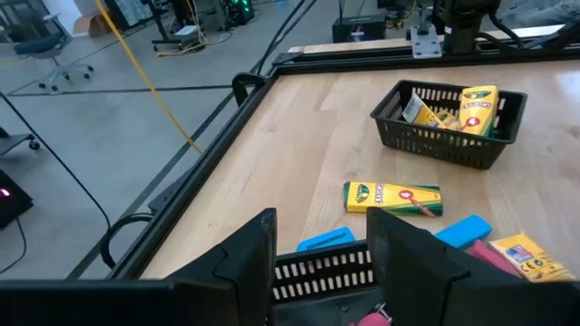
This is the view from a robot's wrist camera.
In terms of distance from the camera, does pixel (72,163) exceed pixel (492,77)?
yes

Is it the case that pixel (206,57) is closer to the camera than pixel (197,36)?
yes

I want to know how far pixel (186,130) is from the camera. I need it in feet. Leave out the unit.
8.2

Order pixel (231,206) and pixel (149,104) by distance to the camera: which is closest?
pixel (231,206)

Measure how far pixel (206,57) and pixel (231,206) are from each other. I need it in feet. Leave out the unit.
13.3

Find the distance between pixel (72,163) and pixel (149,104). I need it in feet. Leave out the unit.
3.2

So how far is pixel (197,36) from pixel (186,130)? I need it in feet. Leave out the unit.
9.2

